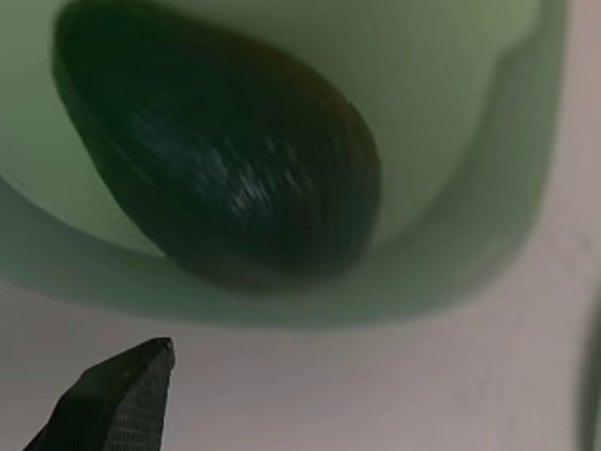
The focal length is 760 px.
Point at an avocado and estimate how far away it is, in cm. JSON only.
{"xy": [232, 153], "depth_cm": 17.9}
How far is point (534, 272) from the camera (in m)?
0.26
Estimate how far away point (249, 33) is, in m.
0.23
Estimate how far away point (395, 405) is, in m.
0.25
